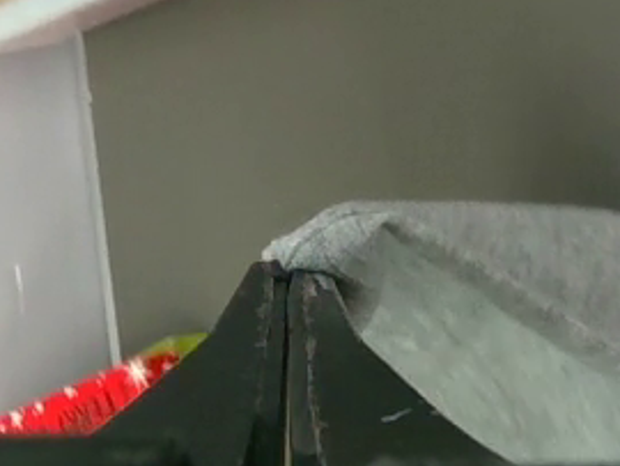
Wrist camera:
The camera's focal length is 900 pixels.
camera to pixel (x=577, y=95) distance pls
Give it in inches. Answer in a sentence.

The camera sees pixel (x=577, y=95) at a depth of 11.0 in.

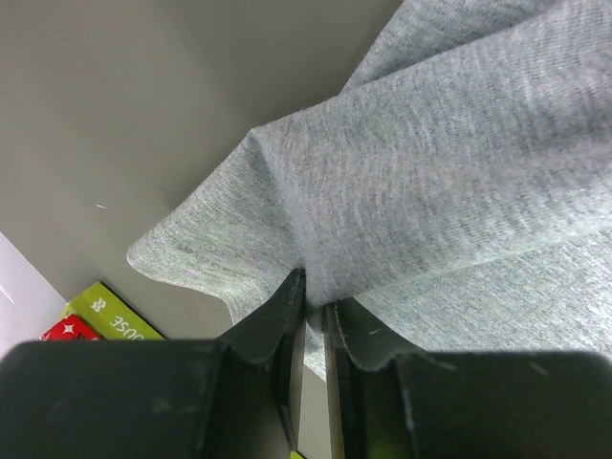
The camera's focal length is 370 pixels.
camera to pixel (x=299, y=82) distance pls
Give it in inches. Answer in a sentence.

The camera sees pixel (x=299, y=82) at a depth of 4.6 in.

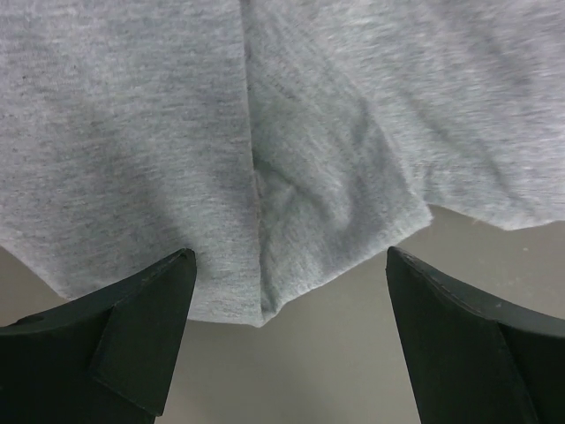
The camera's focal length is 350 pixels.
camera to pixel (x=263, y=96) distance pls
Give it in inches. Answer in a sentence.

The camera sees pixel (x=263, y=96) at a depth of 4.9 in.

